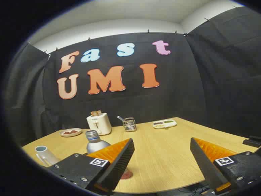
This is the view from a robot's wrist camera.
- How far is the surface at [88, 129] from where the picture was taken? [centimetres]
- 99.5 centimeters from the camera.
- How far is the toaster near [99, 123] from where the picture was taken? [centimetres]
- 73.5 centimeters from the camera.
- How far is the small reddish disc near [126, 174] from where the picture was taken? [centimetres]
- 23.0 centimeters from the camera.
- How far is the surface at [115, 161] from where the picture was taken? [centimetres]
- 8.2 centimeters from the camera.
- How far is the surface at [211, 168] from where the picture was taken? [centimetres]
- 4.8 centimeters from the camera.
